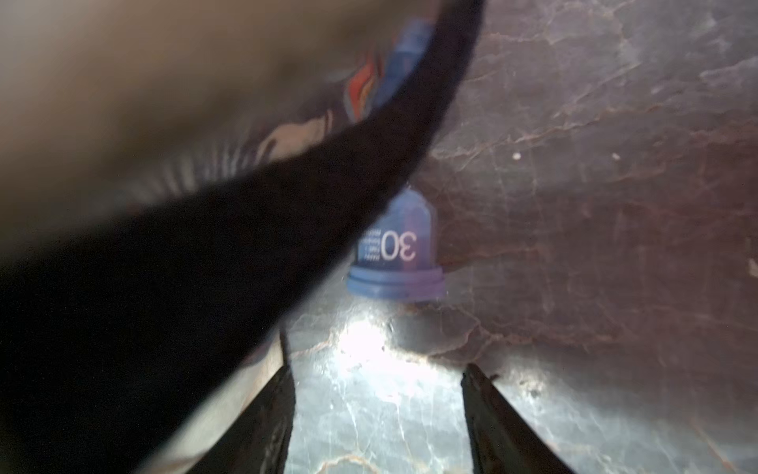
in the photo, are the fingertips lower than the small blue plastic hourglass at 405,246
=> Yes.
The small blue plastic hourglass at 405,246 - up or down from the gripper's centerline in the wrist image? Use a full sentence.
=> In my own camera frame, to point at the small blue plastic hourglass at 405,246 I have to go up.
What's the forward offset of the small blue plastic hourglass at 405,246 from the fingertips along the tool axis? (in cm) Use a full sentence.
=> In the gripper's forward direction, the gap from the tips to the small blue plastic hourglass at 405,246 measures 3.3 centimetres.
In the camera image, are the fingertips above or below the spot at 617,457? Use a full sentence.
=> The fingertips appear above the spot at 617,457 in the camera image.
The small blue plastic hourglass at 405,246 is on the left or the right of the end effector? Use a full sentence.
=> Relative to the end effector, the small blue plastic hourglass at 405,246 falls on the right.
